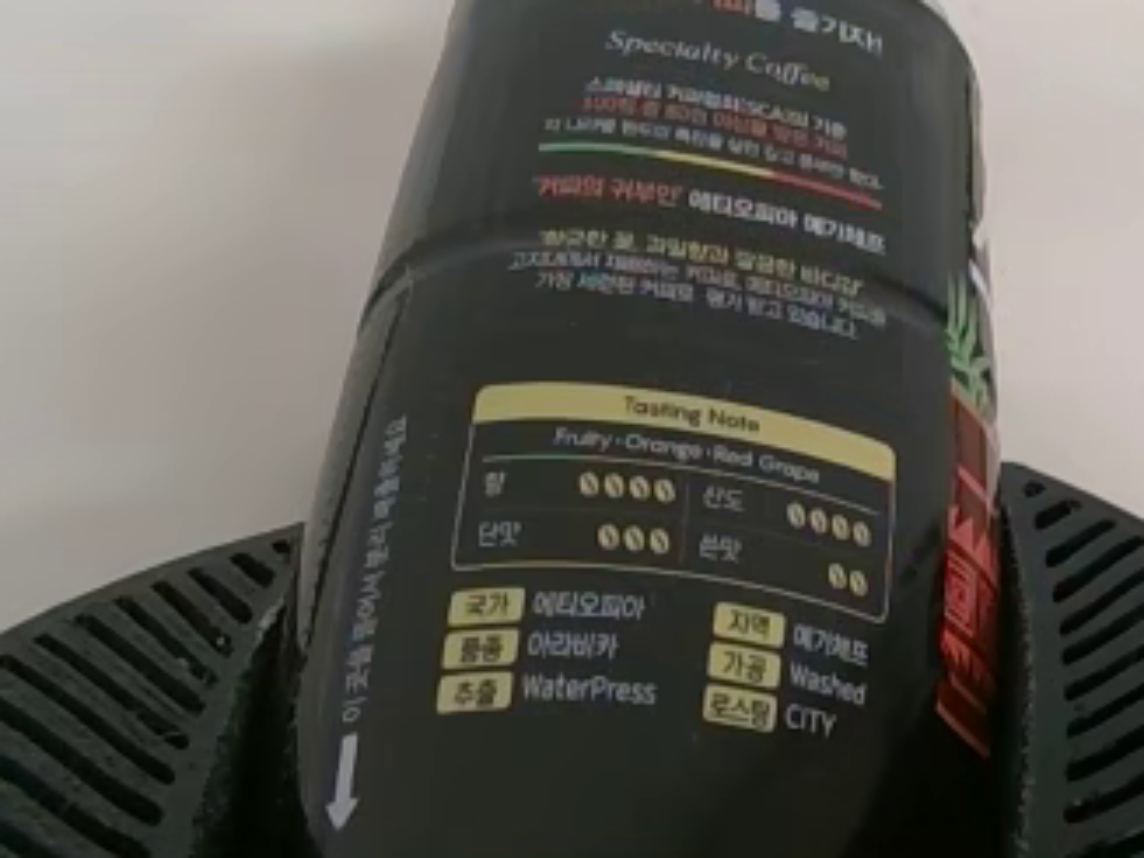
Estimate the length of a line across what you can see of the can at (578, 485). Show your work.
True size ≈ 5.2 cm
Edge pixels: (331, 451), (996, 544)
Apparent size = √((996 − 331)² + (544 − 451)²) = 671 px
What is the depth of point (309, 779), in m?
0.093
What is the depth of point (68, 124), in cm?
21.7
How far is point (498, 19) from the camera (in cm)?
11.8
